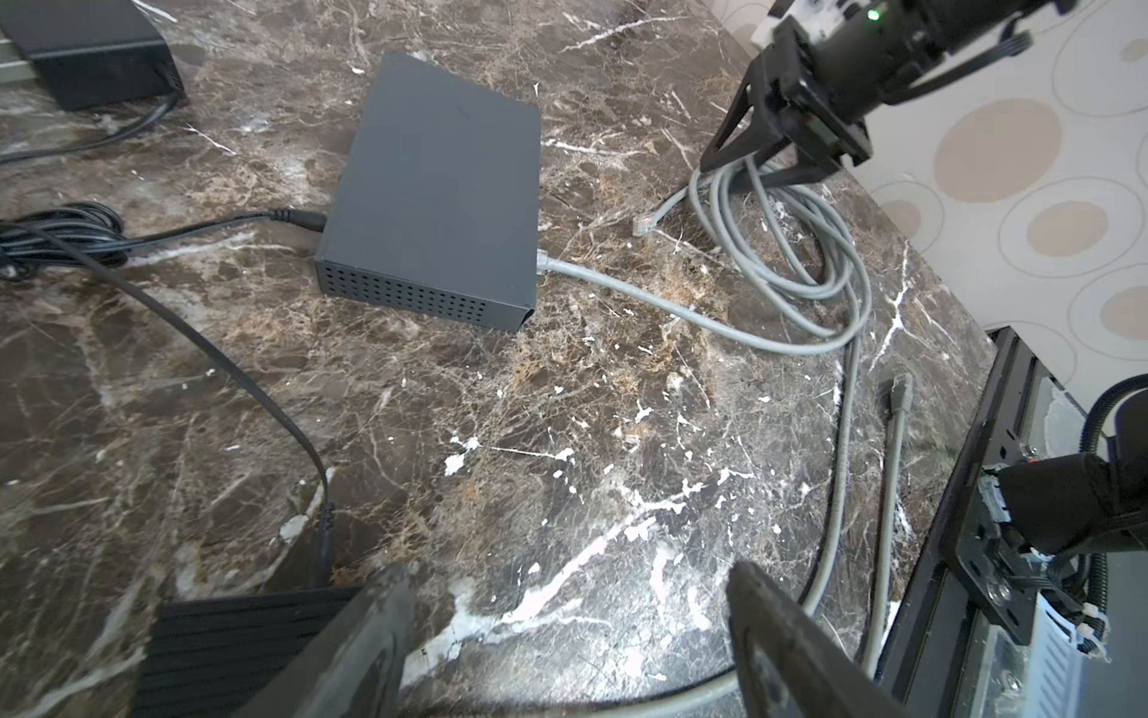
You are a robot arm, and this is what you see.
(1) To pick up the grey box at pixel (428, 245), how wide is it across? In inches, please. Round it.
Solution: Around 4 inches, I'd say.
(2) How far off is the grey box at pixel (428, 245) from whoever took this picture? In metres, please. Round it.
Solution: Looks like 0.20 metres.
